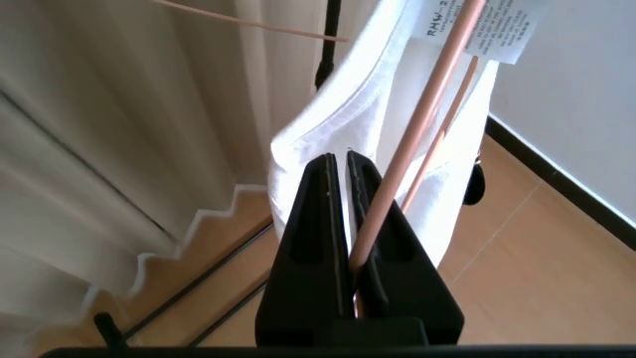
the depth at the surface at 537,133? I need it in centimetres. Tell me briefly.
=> Around 142.0 centimetres.
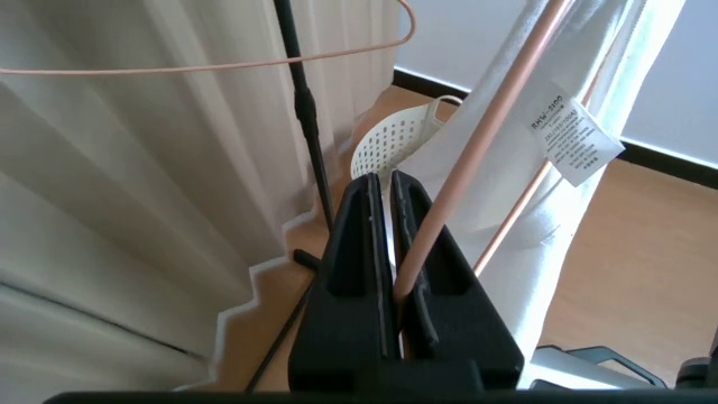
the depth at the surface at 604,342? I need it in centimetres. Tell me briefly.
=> Around 111.2 centimetres.
